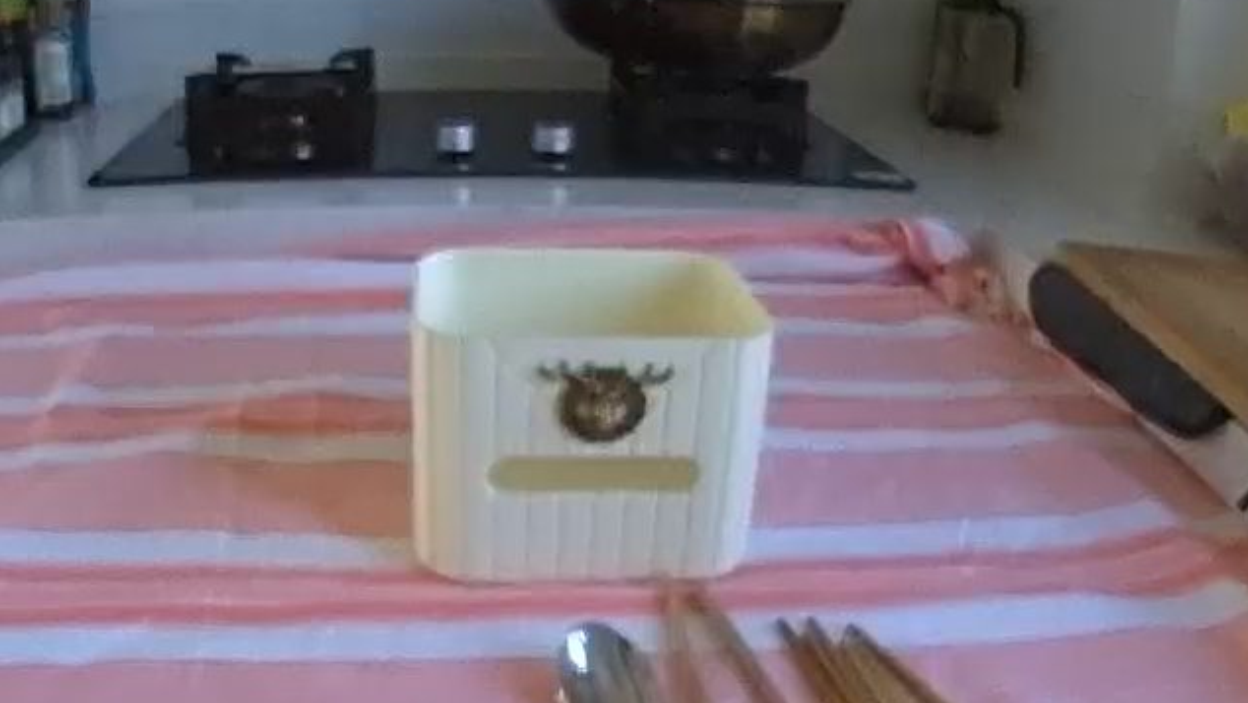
To fit around the cream utensil box near (x=581, y=383), the fingers should spread 6.1 inches.
The Euclidean distance from the polished steel spoon near (x=603, y=676) to the cream utensil box near (x=581, y=383) measures 5.0 inches.
